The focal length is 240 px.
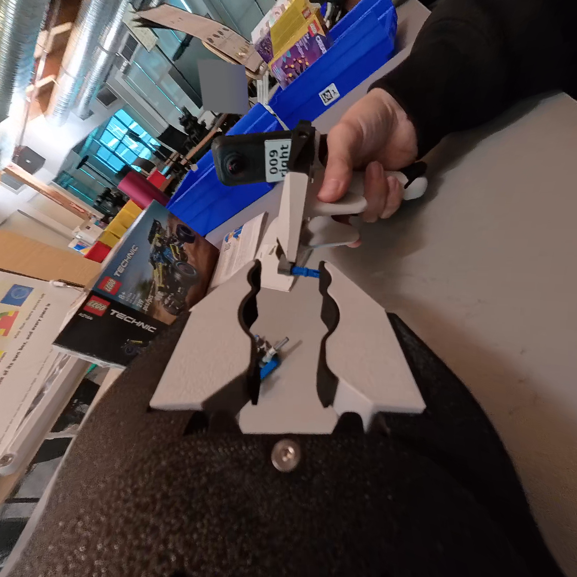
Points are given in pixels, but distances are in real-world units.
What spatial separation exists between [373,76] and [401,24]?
0.283m

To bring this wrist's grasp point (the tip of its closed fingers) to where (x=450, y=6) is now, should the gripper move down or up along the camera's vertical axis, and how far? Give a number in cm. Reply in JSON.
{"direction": "up", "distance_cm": 20.9}

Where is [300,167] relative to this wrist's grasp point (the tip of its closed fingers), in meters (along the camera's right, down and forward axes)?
(0.008, -0.068, 0.013)

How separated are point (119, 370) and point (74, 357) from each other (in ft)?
0.526

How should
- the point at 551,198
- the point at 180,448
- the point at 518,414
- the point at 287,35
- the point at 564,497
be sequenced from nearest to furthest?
1. the point at 180,448
2. the point at 564,497
3. the point at 518,414
4. the point at 551,198
5. the point at 287,35

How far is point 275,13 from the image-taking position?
0.505 metres

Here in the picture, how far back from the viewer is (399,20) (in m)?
0.624

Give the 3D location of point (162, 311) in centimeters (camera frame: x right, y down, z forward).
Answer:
(-18.4, 3.3, 35.2)

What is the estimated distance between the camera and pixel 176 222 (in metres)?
0.424

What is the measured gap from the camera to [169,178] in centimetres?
209.9

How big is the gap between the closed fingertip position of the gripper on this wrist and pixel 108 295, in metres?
0.273

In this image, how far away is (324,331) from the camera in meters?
0.220

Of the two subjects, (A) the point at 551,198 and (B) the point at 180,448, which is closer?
(B) the point at 180,448

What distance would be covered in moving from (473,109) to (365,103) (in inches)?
3.87

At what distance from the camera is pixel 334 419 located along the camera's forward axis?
0.566 feet

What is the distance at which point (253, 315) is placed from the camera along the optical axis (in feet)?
0.360

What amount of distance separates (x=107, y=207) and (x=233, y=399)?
8.866ft

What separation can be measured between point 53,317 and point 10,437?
0.148 metres

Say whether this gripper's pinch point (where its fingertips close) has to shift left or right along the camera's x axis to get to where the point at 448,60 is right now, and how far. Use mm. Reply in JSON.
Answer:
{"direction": "right", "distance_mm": 128}

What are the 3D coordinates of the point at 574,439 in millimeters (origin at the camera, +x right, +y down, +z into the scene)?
(123, 65, 104)

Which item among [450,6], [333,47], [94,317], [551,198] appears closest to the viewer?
[551,198]

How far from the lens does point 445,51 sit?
0.636 ft

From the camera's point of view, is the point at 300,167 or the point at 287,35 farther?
the point at 287,35

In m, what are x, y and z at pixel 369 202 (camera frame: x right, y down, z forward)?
(0.067, -0.071, 0.200)

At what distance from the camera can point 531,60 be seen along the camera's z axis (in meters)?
0.188

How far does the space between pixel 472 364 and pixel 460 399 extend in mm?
98

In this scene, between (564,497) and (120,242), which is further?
(120,242)
